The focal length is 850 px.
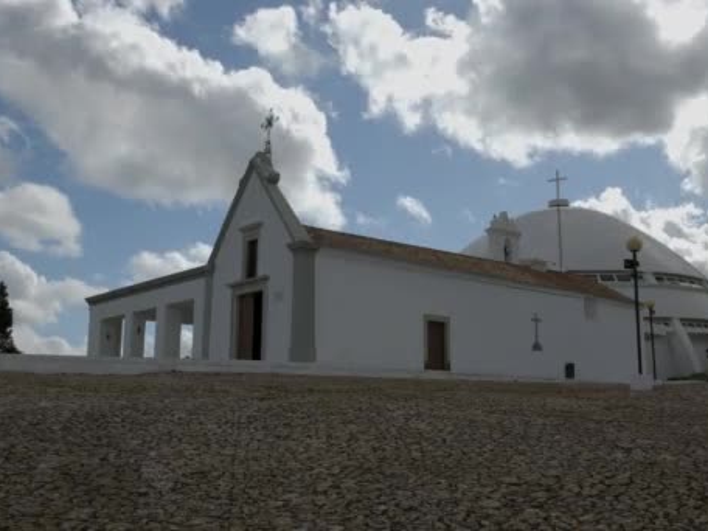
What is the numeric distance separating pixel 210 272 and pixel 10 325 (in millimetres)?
29710

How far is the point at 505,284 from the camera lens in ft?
95.2

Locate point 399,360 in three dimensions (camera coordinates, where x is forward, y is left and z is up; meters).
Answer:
(25.49, -1.38, -2.88)

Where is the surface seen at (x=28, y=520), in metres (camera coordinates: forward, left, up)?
(6.38, 2.45, -1.92)

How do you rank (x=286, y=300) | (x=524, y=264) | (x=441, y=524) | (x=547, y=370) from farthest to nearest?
1. (x=524, y=264)
2. (x=547, y=370)
3. (x=286, y=300)
4. (x=441, y=524)

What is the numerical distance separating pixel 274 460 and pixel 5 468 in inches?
97.3

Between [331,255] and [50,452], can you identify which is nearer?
[50,452]

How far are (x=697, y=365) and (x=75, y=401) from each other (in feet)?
127

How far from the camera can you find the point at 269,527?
20.9ft

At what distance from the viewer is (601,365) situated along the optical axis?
32309 millimetres

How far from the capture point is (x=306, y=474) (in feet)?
25.7

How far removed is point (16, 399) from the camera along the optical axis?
1150cm

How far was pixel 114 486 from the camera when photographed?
23.9 feet

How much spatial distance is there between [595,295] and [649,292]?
48.5 feet

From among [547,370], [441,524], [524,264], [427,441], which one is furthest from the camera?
[524,264]

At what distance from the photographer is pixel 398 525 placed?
6471 millimetres

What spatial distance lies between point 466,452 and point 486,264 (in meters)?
22.1

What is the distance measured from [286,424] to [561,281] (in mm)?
24289

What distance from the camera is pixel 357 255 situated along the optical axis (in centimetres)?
2487

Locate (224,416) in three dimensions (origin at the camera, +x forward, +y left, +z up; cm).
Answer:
(1051, 161, -188)

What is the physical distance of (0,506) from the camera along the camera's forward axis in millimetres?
6659

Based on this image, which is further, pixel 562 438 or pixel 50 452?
pixel 562 438

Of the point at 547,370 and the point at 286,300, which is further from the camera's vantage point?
the point at 547,370
